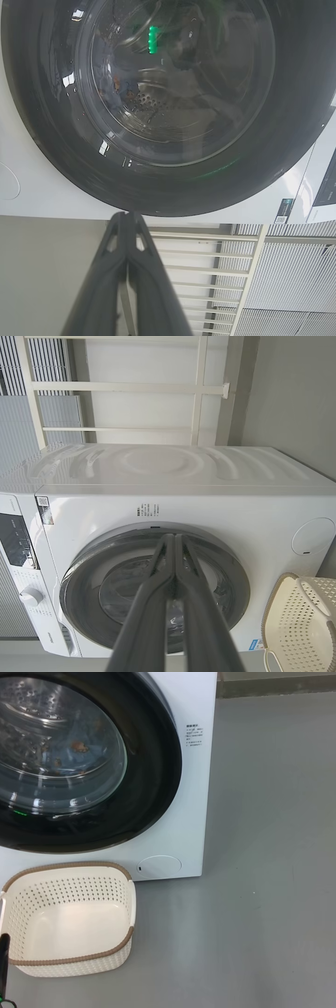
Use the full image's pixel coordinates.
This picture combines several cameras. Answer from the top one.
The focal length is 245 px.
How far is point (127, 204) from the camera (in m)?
0.44
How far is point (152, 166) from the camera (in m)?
0.42
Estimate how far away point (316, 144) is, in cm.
38.0
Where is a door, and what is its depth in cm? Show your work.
Position in the image: (48, 124)
Opposite edges: (17, 108), (332, 108)
Apparent span = 332 - 17 = 315 px
Real span ≈ 44.5 cm
Distance = focal length · real span / apparent span = 245 · 44.5 / 315 = 34.6 cm
